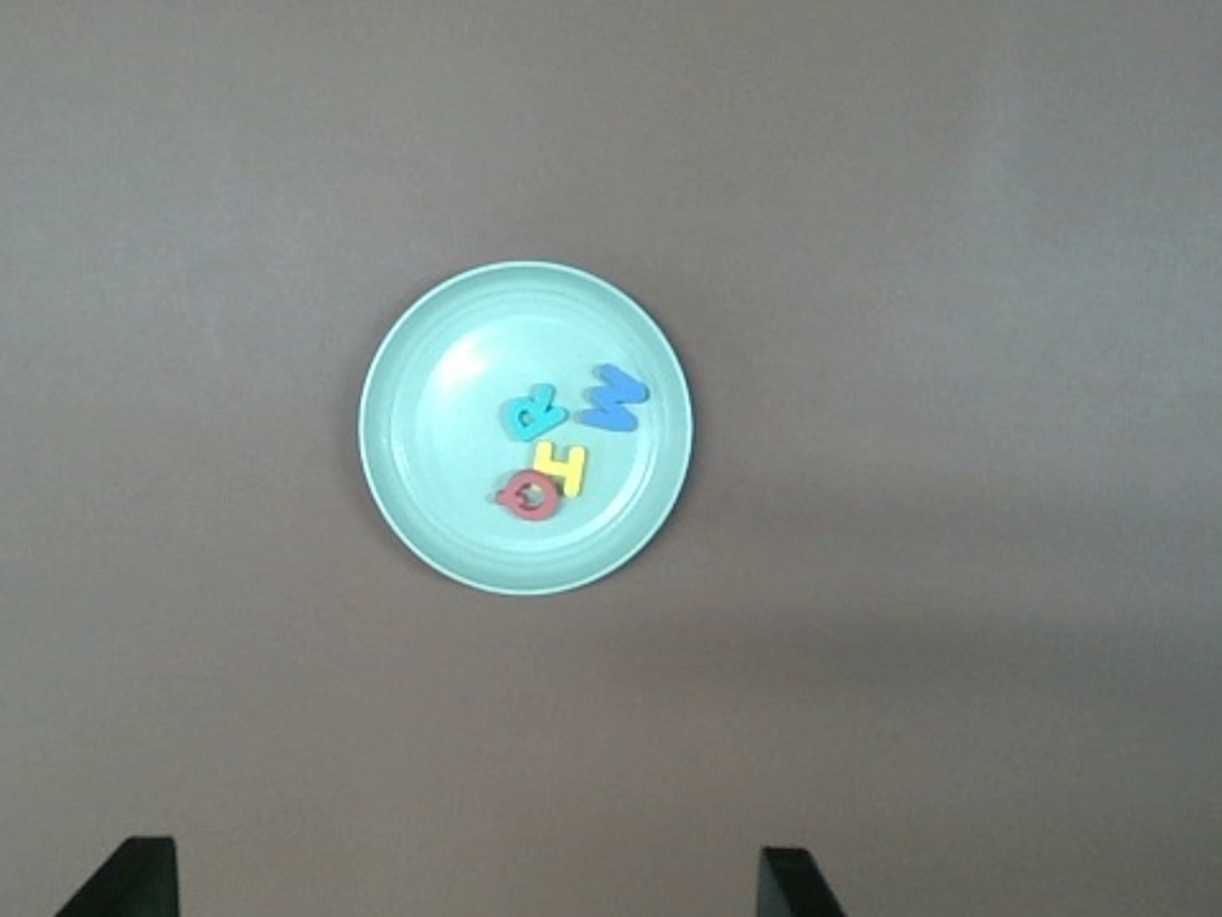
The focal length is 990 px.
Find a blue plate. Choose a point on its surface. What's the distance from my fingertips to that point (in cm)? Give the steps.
Where the fingertips would meet: at (469, 896), depth ≈ 16.4 cm
Blue plate: at (519, 359), depth ≈ 60.3 cm
Ahead = object depth - fingertip depth = 60.3 - 16.4 = 43.9 cm
Right of the fingertips ≈ 0.3 cm
Down from the fingertips ≈ -16.3 cm
Straight-line distance = √(ahead² + right² + down²) = √(43.9² + 0.3² + (-16.3)²) = 46.8 cm
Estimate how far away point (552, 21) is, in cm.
57.8
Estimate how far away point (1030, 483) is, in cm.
61.8
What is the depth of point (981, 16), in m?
0.577
